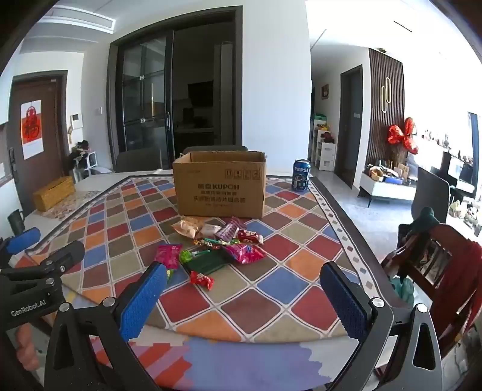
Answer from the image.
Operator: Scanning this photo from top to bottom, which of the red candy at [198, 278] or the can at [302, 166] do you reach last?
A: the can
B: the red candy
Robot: B
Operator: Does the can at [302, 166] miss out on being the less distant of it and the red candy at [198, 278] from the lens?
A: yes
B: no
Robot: A
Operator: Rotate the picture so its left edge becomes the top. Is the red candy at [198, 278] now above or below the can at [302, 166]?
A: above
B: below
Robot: A
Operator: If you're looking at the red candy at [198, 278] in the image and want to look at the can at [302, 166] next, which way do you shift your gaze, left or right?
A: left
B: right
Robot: B
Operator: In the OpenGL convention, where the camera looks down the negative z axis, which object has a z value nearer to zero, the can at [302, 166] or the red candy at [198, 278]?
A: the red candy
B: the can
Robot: A
